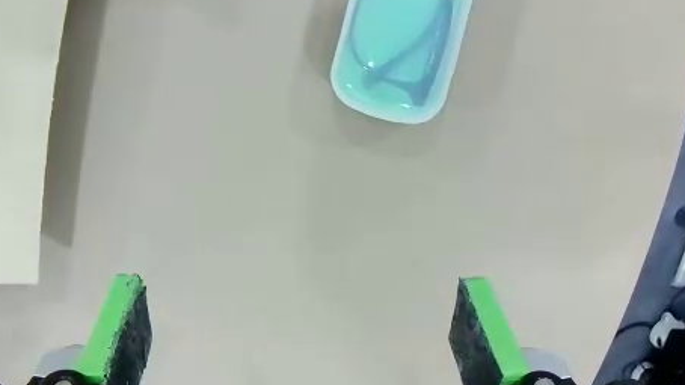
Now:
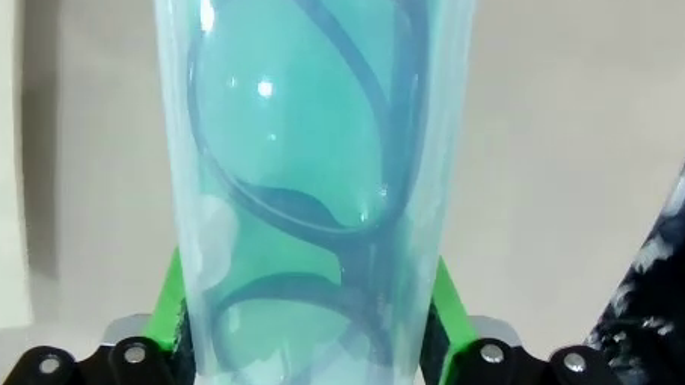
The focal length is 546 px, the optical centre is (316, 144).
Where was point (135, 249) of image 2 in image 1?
[157, 204]
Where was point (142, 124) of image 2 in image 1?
[176, 63]
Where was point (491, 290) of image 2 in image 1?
[522, 252]
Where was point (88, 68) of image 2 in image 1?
[129, 9]
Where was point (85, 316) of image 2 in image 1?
[96, 291]
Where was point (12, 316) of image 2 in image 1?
[20, 265]
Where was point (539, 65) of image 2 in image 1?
[539, 8]
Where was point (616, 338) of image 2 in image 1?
out of view
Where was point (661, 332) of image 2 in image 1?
out of view
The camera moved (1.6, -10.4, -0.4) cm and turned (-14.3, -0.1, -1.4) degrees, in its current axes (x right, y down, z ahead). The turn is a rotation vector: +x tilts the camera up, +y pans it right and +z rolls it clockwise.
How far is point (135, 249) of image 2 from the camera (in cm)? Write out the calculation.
In image 1: (157, 204)
Lens distortion: too large to triangulate
Depth by eye ≈ 30.3 cm
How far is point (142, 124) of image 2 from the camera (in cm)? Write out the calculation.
In image 1: (176, 63)
Lens distortion: small
Without the rotation = (176, 63) rotated by (14.3, 0.1, 1.4) degrees = (171, -89)
Shift in y = -89 - 124 = -213 px
Pixels from centre = -89 - 144 = -233 px
Depth = (focal length * move down - pixels from centre * move ahead) / shift = (546 * (-10.4) - (-233) * (-0.4)) / (-213) = (-5678.4 - 93.2) / (-213) = -5771.6 / (-213) = 27.1 cm
